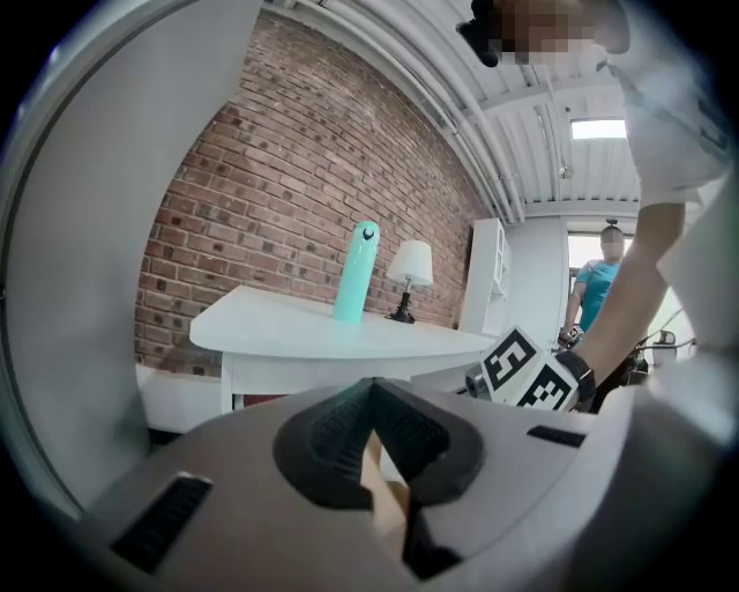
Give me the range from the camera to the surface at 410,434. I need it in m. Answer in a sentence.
The camera depth at the surface at 410,434 is 0.07 m.
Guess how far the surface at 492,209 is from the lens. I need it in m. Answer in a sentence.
The camera is separated from the surface at 492,209 by 2.25 m.
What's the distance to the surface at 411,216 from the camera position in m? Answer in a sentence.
The surface at 411,216 has a depth from the camera of 1.09 m.
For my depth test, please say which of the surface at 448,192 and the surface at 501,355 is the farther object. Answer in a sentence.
Measured from the camera, the farther of the surface at 448,192 and the surface at 501,355 is the surface at 448,192.
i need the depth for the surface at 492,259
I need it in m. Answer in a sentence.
From the lens, the surface at 492,259 is about 1.47 m away.
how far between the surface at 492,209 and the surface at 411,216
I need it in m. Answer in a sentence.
The distance from the surface at 492,209 to the surface at 411,216 is 2.15 m.
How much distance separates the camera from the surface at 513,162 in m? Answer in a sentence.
The distance between the lens and the surface at 513,162 is 1.55 m.
